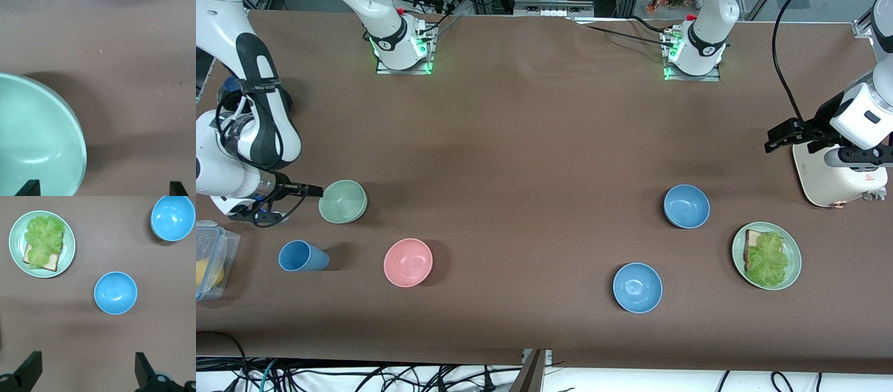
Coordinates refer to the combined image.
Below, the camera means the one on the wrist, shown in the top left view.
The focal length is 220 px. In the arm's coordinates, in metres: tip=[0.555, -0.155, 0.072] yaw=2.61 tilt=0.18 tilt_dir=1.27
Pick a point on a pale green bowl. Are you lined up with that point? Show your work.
Pale green bowl: pixel (0, 144)
Where the gripper would land: (107, 139)
Error right in the picture ≈ -0.110 m
Error up in the picture ≈ 0.002 m
Picture right, in the arm's axes = (cos(yaw), sin(yaw)) = (cos(2.61), sin(2.61)) = (-0.862, 0.507)
Picture up, in the arm's axes = (-sin(yaw), cos(yaw)) = (-0.507, -0.862)
Move = error right × picture right + error up × picture up = -0.110 × (-0.862, 0.507) + 0.002 × (-0.507, -0.862) = (0.094, -0.057) m
Target = tip + move = (0.555, -0.155) + (0.094, -0.057) = (0.649, -0.212) m
Distance to move = √(0.094² + (-0.057)²) = 0.110 m
Lined up (within 0.02 m)? 0.110 ≥ 0.02, so no
